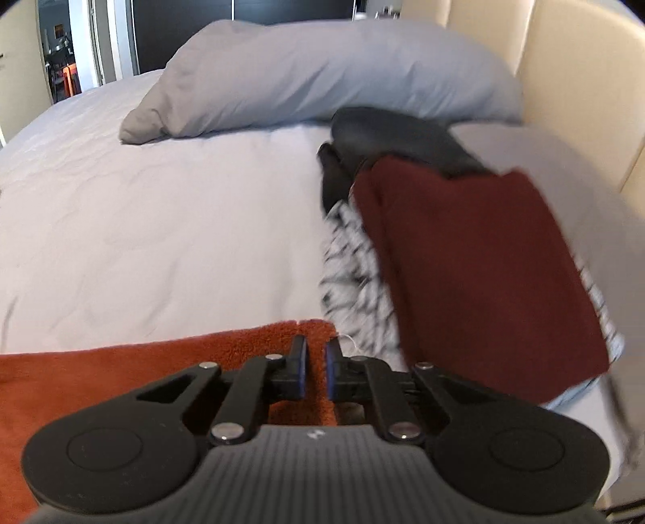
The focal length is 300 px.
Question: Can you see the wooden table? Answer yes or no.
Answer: No

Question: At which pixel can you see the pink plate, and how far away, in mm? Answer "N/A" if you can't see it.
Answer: N/A

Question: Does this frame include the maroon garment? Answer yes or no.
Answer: Yes

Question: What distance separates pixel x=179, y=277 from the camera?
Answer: ~308 millimetres

